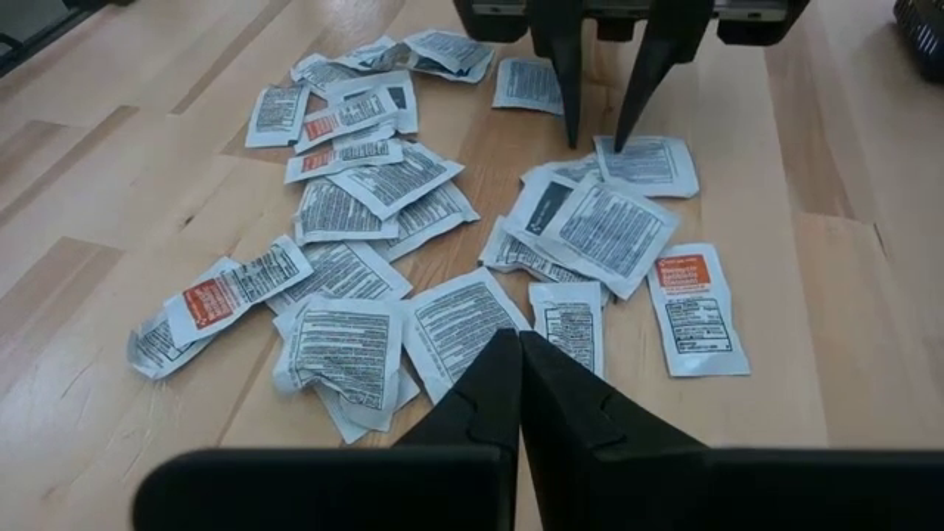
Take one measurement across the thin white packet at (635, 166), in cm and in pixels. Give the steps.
Real size ~ 5.0 cm
Edge pixels: (601, 166), (693, 166)
Apparent size = 693 - 601 = 92 px
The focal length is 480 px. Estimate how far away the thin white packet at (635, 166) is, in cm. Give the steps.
Distance = focal length * real size / apparent size = 480 * 5.0 / 92 = 26.1 cm
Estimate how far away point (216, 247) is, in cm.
23.0
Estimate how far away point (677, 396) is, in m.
0.184
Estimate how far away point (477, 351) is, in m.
0.192
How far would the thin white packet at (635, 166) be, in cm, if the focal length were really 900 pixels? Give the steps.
Distance = focal length * real size / apparent size = 900 * 5.0 / 92 = 48.9 cm
